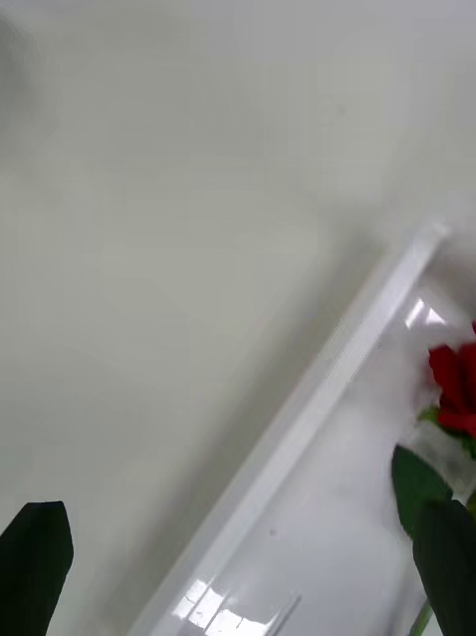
Prompt: Estimate, in the real 3D scene, the distance from the point at (x=400, y=50) to the red flower at (x=456, y=388). Use inches.
Response: 8.0

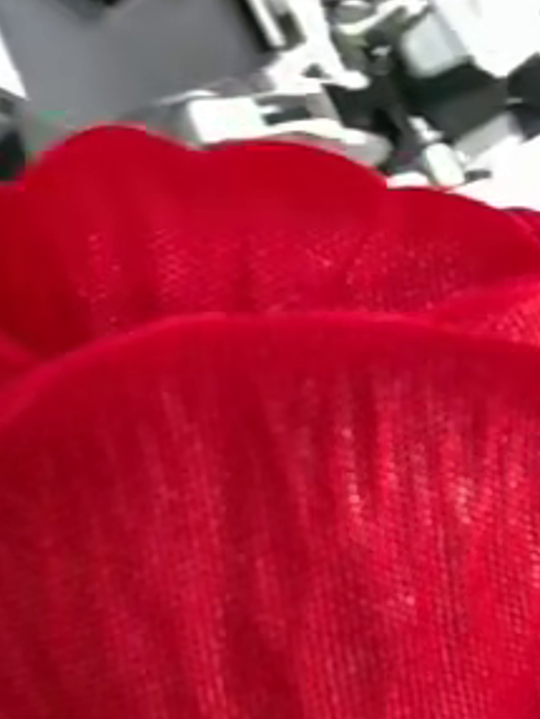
Prompt: Estimate, in the real 3D scene, the distance from the point at (x=149, y=43) to the point at (x=182, y=16). Use inches.
Response: 32.4

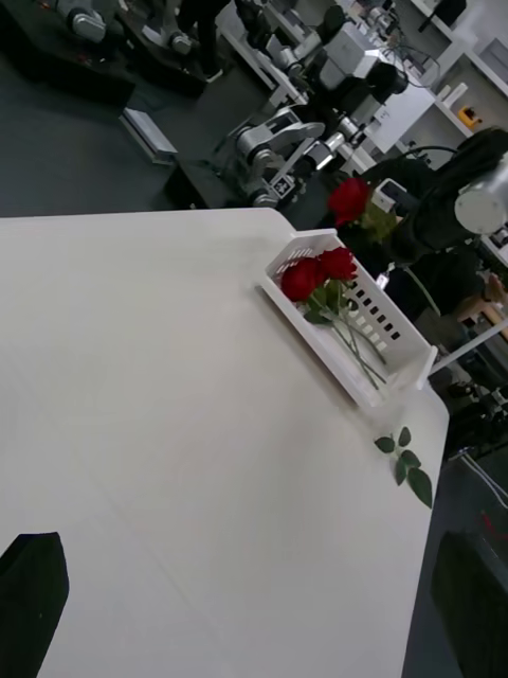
Prompt: Estimate, in the real 3D scene, the distance from the point at (x=60, y=120) to the point at (x=100, y=443). Use inches.
Response: 90.8

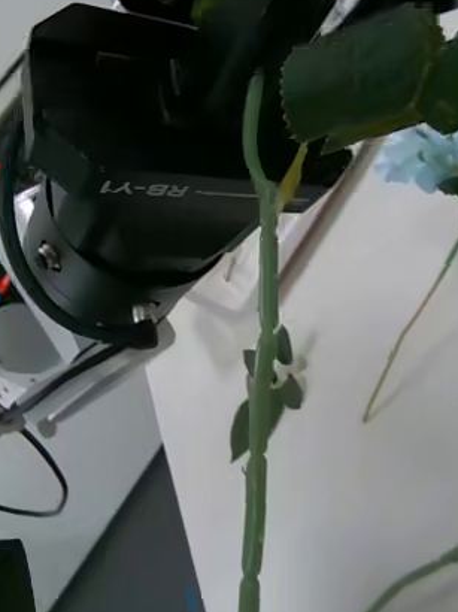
Prompt: Estimate, in the real 3D scene, the distance from the point at (x=0, y=479) to the point at (x=214, y=550). Use inches.
Response: 97.3

